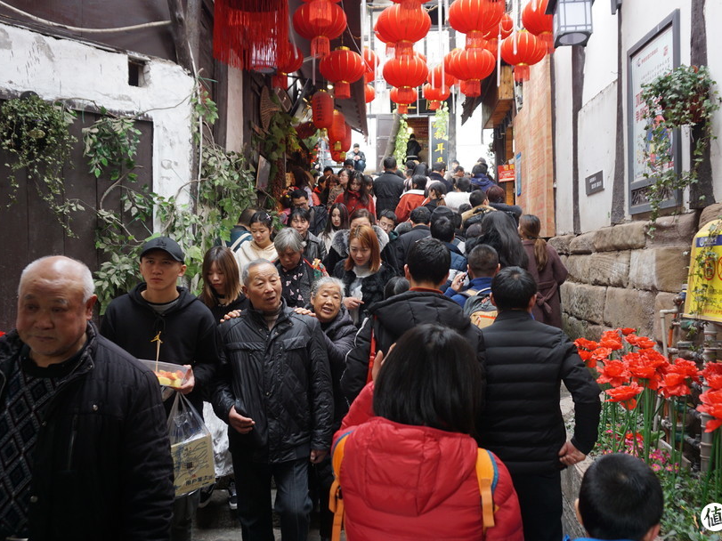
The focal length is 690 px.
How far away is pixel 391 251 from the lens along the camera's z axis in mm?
6625

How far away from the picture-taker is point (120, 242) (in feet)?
21.0

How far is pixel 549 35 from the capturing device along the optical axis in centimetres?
909

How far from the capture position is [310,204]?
11890 millimetres

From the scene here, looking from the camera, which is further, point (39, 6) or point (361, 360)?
point (39, 6)

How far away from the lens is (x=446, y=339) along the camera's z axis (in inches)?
92.6

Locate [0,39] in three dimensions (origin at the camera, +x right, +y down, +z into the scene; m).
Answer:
(-2.88, -1.85, 5.54)

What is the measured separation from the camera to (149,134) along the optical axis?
6633mm

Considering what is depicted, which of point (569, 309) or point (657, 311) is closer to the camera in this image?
point (657, 311)

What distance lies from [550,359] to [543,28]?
6.81 meters

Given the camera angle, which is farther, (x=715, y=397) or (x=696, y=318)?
(x=696, y=318)

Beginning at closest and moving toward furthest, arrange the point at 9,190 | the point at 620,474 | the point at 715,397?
the point at 620,474, the point at 715,397, the point at 9,190

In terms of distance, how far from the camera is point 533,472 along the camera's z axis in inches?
126

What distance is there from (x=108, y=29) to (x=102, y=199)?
153 cm

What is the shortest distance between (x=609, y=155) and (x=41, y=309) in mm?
6657

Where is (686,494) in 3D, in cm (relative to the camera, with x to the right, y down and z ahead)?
(191, 131, 400)

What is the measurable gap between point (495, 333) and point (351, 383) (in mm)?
751

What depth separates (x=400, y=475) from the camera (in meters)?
2.13

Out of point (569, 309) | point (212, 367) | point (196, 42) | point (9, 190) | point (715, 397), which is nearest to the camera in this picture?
point (715, 397)

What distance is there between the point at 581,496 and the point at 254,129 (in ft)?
28.1

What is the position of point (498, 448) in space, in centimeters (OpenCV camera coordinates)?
(65, 84, 322)

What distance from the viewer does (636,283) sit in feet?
21.0

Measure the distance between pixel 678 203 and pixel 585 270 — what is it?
2.83 m
